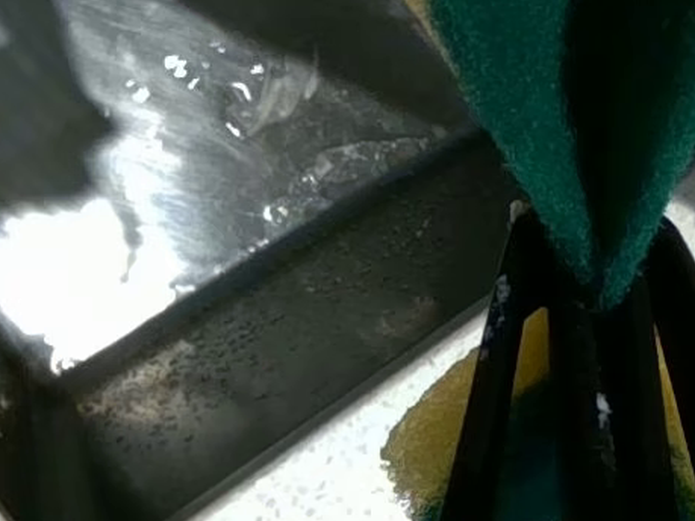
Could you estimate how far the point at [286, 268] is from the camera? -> approx. 54 centimeters
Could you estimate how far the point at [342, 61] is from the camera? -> approx. 56 centimeters
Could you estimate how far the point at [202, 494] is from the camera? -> approx. 34 centimeters
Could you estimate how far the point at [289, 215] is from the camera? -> approx. 55 centimeters
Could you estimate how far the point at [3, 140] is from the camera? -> approx. 51 centimeters
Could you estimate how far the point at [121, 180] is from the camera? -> approx. 52 centimeters
